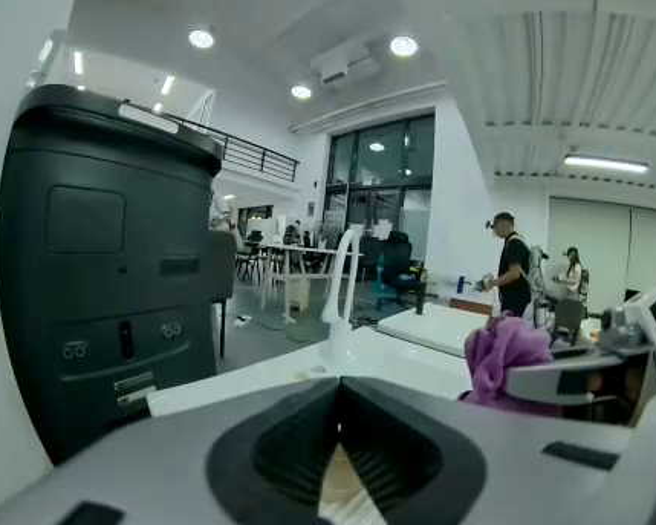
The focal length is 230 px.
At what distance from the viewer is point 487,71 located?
1.350m

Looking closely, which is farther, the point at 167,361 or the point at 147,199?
the point at 167,361

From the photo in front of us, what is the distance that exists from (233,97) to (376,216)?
4.170m

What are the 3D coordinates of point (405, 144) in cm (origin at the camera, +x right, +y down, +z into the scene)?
(170.3, -260.3, 459.5)

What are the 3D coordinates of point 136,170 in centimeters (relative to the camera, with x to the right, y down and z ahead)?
(-36.7, -17.6, 35.3)

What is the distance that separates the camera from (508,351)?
15.5 cm

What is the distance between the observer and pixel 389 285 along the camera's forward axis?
3058mm

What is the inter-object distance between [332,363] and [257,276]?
3.515 metres

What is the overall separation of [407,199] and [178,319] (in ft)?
16.183

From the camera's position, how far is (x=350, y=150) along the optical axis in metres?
5.424

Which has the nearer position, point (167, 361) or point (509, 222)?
point (167, 361)

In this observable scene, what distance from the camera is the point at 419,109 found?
13.778ft

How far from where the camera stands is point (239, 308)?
226.6 cm

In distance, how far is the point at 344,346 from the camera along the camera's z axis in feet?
1.824

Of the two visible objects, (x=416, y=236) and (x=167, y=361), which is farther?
(x=416, y=236)

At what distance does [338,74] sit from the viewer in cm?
373.2

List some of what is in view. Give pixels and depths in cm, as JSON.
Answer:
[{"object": "cloth", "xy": [506, 354], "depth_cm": 15.6}]

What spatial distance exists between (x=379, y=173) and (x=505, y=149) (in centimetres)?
283.4
